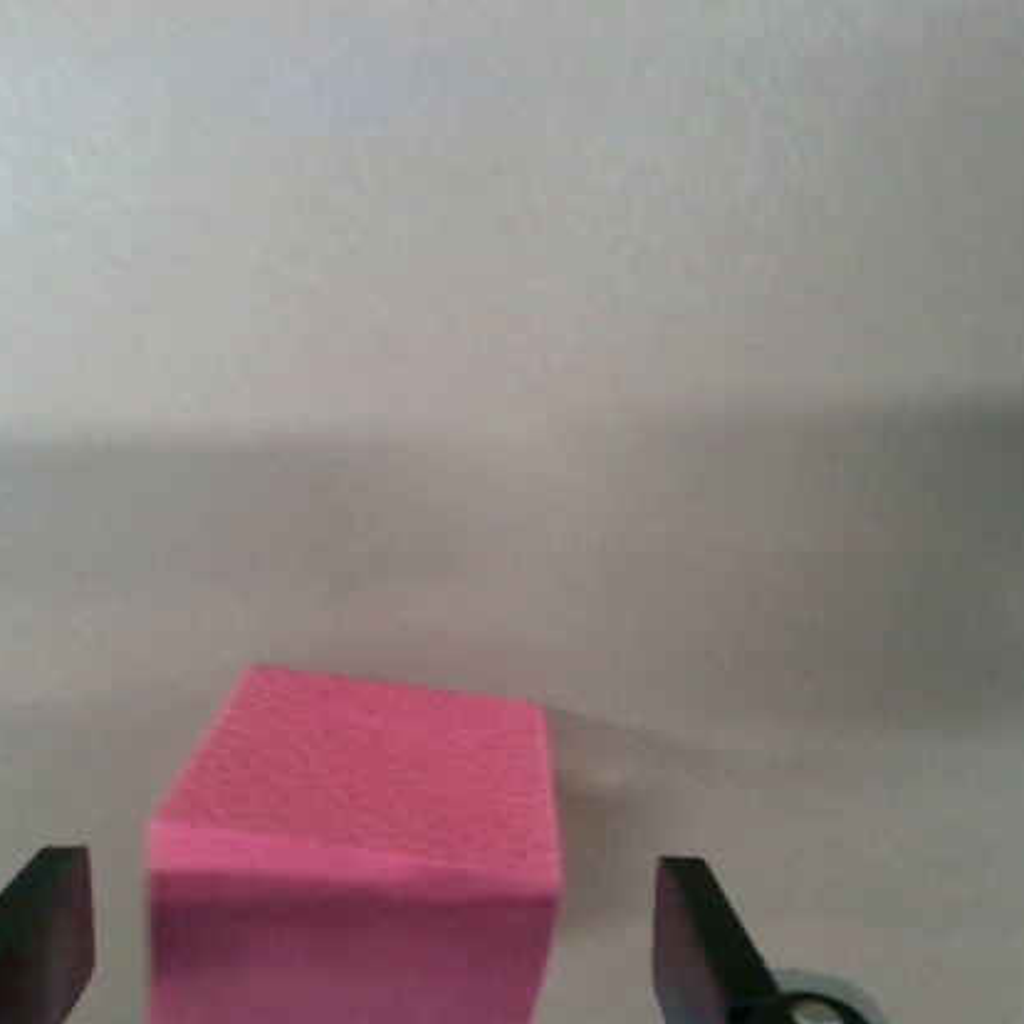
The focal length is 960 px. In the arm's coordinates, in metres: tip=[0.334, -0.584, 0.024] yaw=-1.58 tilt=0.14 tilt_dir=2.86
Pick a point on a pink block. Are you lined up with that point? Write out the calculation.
Pink block: at (354, 847)
Spot straight below the gripper: (375, 904)
Gap right in the picture ≈ 0.001 m
Gap up in the picture ≈ 0.026 m
Picture right, in the arm's axes = (cos(yaw), sin(yaw)) = (cos(-1.58), sin(-1.58)) = (-0.009, -1.000)
Picture up, in the arm's axes = (-sin(yaw), cos(yaw)) = (1.000, -0.009)
Move = gap right * picture right + gap up * picture up = 0.001 * (-0.009, -1.000) + 0.026 * (1.000, -0.009) = (0.026, -0.001) m
Goal = tip + move = (0.334, -0.584) + (0.026, -0.001) = (0.360, -0.585) m
Distance to move = sqrt(0.026^2 + (-0.001)^2) = 0.026 m
Lined up (within 0.02 m)? 0.026 >= 0.02, so no
